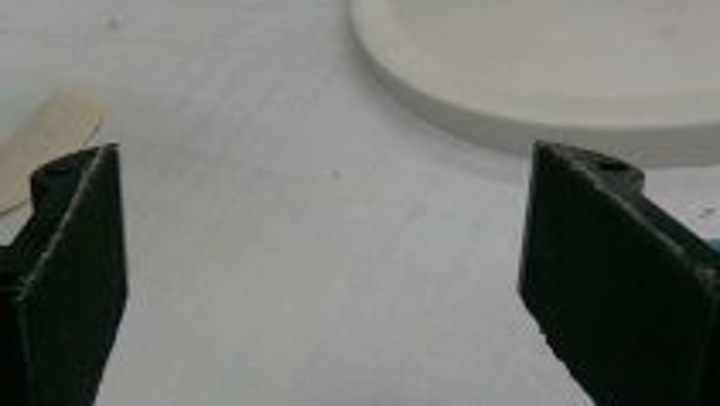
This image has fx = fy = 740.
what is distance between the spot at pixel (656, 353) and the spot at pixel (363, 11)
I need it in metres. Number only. 0.187
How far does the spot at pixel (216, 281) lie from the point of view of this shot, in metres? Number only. 0.205
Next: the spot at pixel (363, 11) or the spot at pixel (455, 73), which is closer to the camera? spot at pixel (455, 73)
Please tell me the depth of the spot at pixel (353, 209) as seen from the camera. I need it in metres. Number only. 0.204
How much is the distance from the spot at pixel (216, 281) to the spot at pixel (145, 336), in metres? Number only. 0.025
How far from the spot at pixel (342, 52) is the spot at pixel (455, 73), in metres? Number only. 0.061
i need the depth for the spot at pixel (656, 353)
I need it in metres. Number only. 0.079
